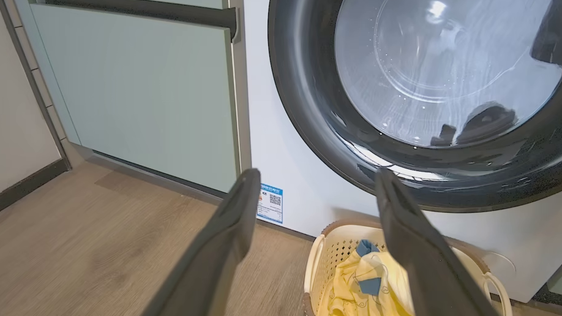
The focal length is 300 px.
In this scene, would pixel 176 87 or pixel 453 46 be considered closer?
pixel 453 46

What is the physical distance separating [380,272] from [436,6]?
408 millimetres

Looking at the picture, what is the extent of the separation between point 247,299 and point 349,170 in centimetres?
33.4

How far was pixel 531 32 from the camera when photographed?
0.989ft

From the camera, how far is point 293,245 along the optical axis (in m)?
0.71

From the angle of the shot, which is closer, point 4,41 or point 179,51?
point 179,51

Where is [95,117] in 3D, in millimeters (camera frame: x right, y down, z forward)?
(-461, -101, 791)

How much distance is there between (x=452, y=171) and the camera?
1.357ft

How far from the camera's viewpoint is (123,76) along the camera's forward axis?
25.74 inches

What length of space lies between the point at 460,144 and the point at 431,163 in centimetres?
4.9

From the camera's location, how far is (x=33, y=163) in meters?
0.89

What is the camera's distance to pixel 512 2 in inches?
11.69

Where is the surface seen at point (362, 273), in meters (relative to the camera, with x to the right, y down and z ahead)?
(0.141, 0.200, 0.521)

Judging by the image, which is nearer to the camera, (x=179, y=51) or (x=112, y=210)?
(x=179, y=51)

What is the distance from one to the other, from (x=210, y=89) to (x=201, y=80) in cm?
2.2

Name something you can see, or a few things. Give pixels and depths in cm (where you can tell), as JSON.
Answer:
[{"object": "small blue label", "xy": [270, 203], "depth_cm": 69.2}, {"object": "glass window", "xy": [454, 35]}]

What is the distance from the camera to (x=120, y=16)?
0.56 metres

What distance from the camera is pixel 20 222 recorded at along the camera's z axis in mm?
817
